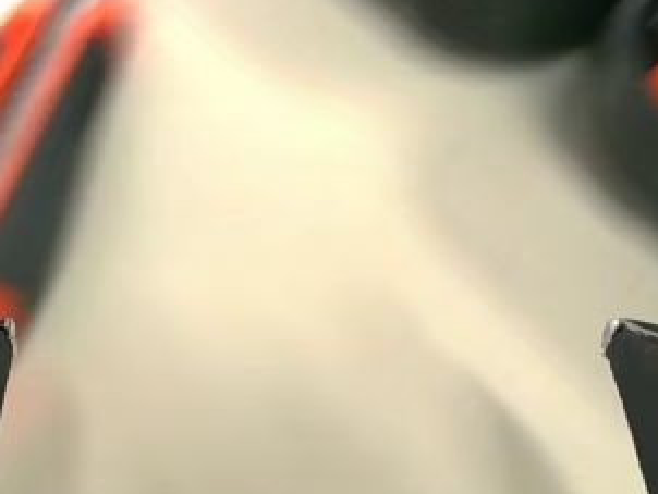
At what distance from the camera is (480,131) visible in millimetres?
187

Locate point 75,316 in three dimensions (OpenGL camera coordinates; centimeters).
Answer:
(-4.8, -1.3, -15.7)

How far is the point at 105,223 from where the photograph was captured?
0.172 metres

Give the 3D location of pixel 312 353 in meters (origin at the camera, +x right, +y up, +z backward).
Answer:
(-0.003, -0.020, -0.156)

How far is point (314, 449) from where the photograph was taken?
14.4cm

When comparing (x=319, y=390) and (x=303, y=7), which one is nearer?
(x=319, y=390)

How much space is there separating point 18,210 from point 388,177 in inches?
2.95

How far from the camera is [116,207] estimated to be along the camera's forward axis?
175 mm

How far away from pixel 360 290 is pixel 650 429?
74 mm

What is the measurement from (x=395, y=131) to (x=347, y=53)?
0.027m

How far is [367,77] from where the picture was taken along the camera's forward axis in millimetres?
199

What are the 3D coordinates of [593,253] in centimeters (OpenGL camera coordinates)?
(5.0, -0.1, -16.9)

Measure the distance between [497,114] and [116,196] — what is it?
0.083 meters

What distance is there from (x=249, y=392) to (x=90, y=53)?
8.7cm

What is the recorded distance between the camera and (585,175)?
0.181 m

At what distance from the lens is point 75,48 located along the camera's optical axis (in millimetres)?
186

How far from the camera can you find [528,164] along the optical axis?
0.182 metres

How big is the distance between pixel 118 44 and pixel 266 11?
3.7 centimetres

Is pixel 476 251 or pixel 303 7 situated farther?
pixel 303 7

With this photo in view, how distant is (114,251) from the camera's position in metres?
0.168
